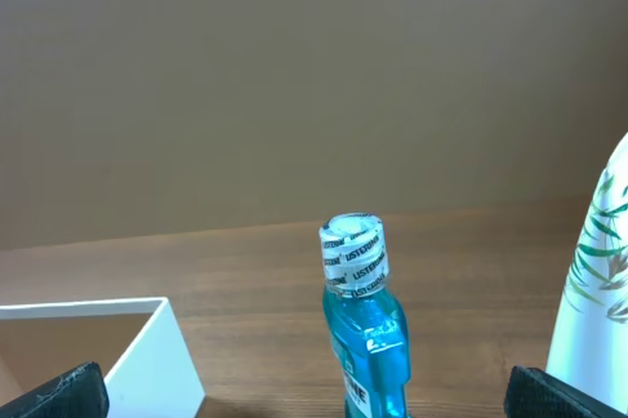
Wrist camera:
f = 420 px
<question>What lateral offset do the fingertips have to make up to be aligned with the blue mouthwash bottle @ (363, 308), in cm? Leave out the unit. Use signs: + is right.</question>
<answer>+2.0</answer>
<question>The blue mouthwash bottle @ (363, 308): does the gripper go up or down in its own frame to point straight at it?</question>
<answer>down</answer>
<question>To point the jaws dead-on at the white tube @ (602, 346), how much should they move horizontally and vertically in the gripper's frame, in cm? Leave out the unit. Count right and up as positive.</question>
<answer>+11.5, -4.1</answer>
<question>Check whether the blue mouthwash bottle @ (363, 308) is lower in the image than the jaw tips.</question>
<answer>no</answer>
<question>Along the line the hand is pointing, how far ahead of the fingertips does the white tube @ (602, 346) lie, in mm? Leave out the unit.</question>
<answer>62</answer>
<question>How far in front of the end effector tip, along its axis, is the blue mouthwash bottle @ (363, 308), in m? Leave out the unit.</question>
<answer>0.086</answer>
